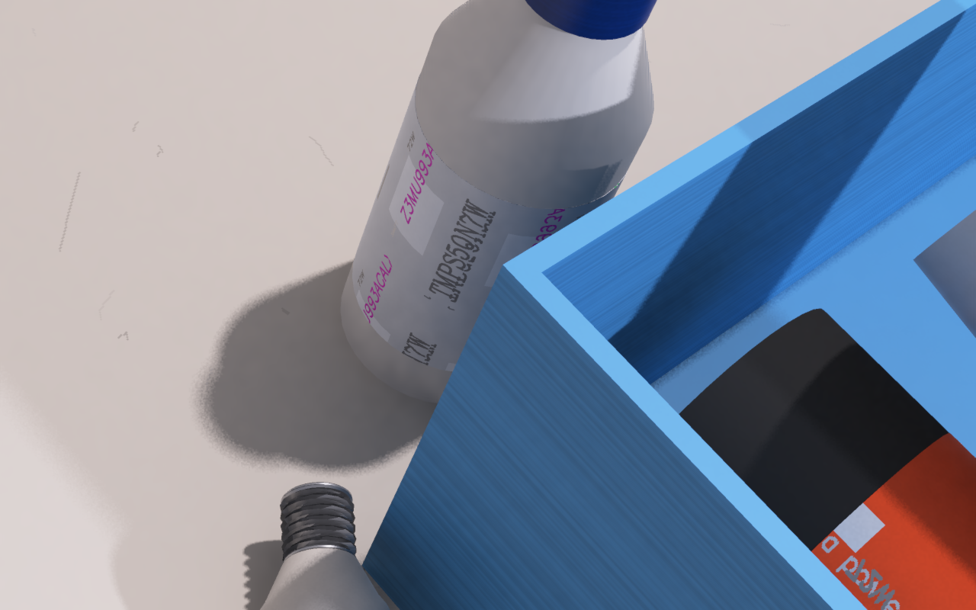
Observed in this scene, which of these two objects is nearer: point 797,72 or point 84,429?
point 84,429

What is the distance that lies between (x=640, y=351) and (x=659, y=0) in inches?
6.74

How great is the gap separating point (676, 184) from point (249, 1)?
0.206 metres

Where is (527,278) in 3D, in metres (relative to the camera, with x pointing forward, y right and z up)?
(0.324, 0.007, 0.005)

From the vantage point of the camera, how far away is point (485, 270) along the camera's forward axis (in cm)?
40.5

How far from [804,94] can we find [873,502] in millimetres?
86

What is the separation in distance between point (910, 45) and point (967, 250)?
0.072 meters

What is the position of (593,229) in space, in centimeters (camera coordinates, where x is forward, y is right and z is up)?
(33.5, 2.0, 1.4)

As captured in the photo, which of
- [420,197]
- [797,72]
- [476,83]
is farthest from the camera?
[797,72]

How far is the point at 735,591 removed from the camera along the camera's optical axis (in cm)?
31.7

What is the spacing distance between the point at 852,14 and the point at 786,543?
0.318 metres

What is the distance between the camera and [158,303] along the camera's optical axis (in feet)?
1.457

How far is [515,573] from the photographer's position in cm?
36.9

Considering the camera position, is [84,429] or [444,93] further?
[84,429]

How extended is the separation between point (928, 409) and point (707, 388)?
5.22 inches

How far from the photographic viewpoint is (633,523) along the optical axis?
1.085ft

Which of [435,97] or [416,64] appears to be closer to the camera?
[435,97]

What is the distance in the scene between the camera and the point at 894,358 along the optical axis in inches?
19.57

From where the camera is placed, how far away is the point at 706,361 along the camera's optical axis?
47.8 cm

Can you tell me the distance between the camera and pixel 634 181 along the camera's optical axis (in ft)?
1.684

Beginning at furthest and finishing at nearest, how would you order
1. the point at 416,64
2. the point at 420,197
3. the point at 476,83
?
1. the point at 416,64
2. the point at 420,197
3. the point at 476,83

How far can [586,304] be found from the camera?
36.4 cm

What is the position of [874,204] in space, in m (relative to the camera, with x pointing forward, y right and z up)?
(0.501, 0.109, 0.028)
